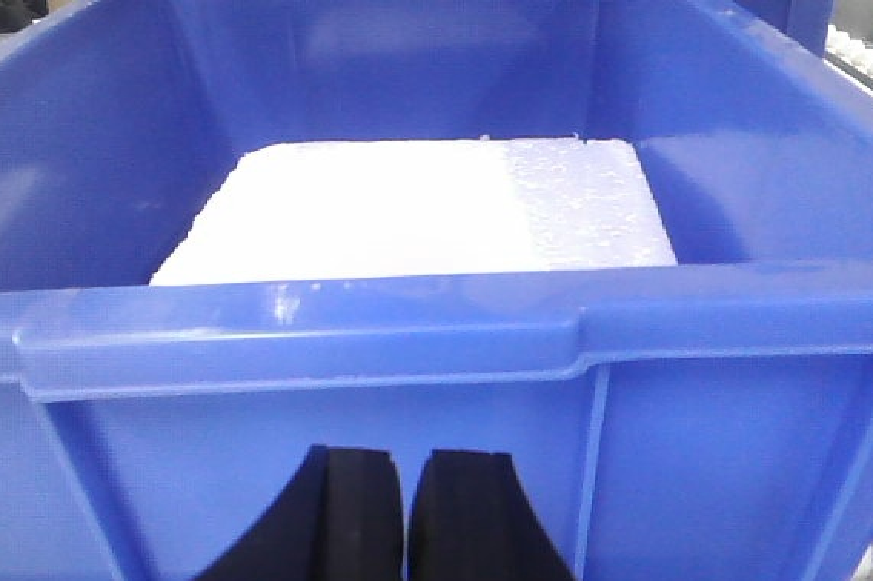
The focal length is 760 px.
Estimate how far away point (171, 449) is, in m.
0.203
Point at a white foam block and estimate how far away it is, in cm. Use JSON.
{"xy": [337, 208], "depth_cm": 44.2}
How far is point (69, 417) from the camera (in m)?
0.190
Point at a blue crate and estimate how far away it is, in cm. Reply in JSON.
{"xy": [692, 414], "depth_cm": 19.9}
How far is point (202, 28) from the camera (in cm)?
56.0
